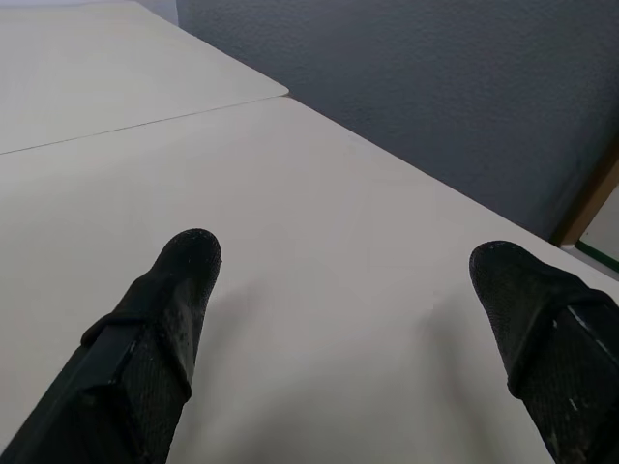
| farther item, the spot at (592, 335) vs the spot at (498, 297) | the spot at (498, 297) |
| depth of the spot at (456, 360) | 0.120 metres |
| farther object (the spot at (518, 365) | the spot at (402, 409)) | the spot at (402, 409) |
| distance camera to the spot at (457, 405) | 0.109 metres |
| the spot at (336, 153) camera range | 0.236 metres |
